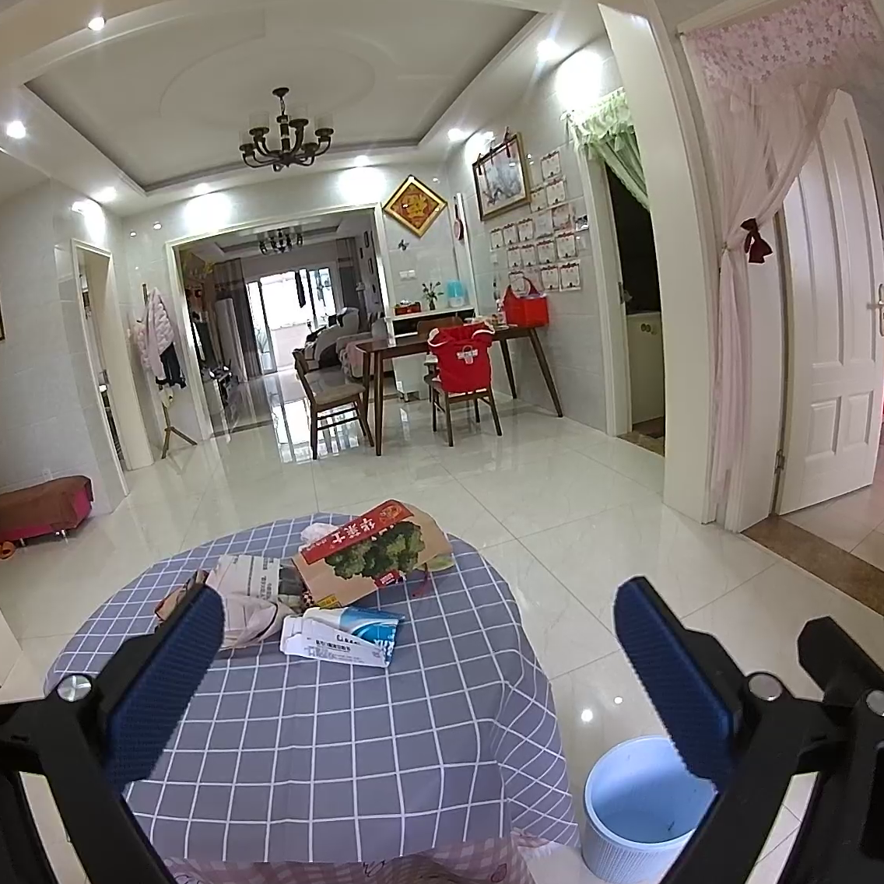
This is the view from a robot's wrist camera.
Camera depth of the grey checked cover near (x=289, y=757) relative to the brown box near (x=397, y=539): closer.
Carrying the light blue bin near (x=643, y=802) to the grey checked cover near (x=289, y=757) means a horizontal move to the left in the frame.
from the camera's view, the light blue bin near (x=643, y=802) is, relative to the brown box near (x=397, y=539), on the right.
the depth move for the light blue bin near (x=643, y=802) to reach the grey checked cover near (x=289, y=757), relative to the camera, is closer
